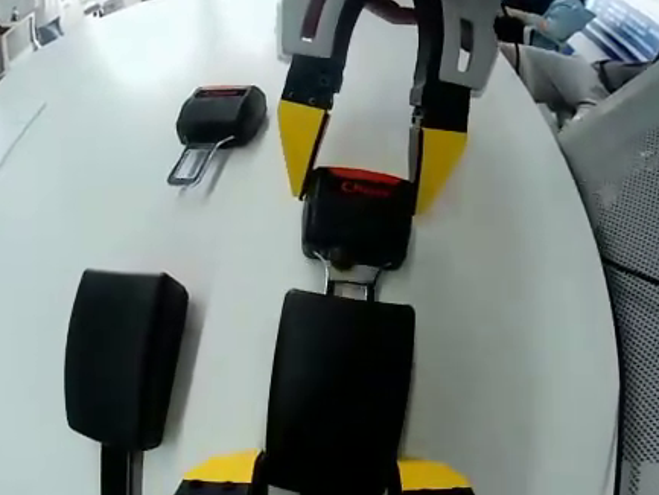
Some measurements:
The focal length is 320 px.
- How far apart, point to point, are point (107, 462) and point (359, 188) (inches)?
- 6.7 inches
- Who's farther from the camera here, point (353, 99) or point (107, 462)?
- point (353, 99)
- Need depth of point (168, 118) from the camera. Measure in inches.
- 8.3 inches
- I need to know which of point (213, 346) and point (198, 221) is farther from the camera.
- point (198, 221)
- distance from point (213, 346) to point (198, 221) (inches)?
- 2.7 inches
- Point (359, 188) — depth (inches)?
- 5.7 inches
